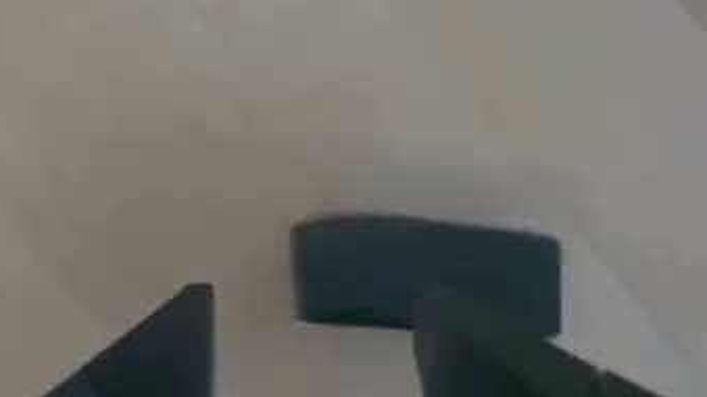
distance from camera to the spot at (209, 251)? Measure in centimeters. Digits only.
14.6
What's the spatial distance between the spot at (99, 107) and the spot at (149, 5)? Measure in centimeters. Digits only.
2.4
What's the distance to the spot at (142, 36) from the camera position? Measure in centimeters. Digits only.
14.1
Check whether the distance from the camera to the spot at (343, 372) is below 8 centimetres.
No.
